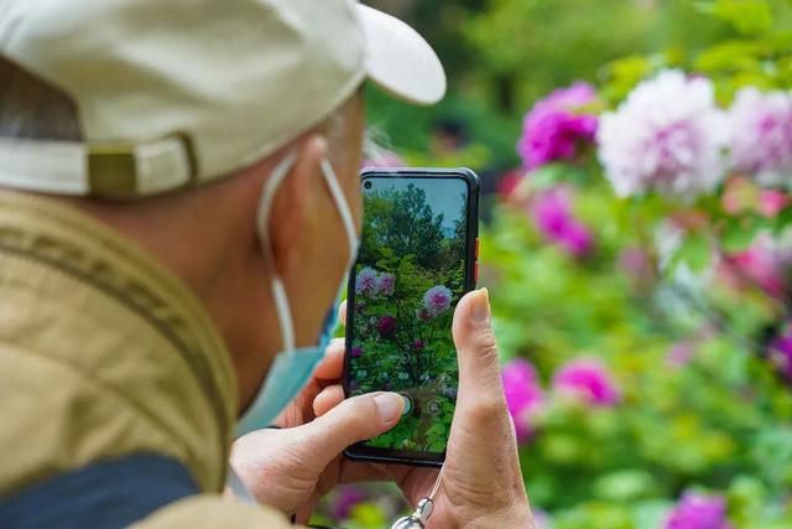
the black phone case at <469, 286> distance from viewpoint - 40.9 inches
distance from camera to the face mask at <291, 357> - 32.2 inches
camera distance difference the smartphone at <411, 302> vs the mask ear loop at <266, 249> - 10.9 inches
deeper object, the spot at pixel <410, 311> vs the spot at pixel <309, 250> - The spot at pixel <410, 311>
